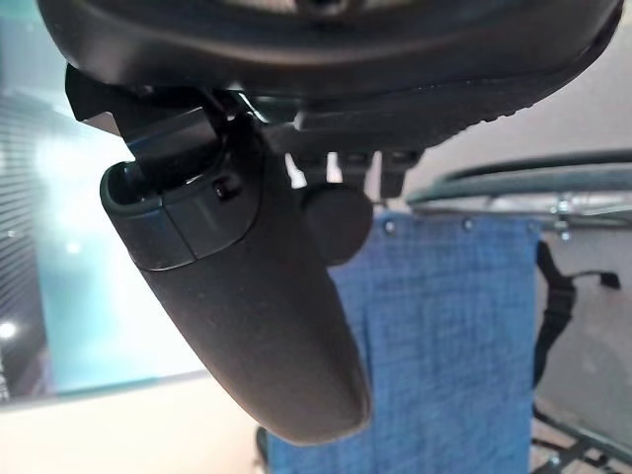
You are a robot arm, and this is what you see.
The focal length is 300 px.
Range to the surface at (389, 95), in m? 0.052 meters
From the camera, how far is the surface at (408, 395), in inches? 12.0 inches
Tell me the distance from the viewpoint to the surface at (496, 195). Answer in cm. 36.0 centimeters
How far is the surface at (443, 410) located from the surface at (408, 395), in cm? 5.8 centimeters
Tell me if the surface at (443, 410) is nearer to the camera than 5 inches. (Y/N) N
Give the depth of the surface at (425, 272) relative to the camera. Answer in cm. 33.4 centimeters
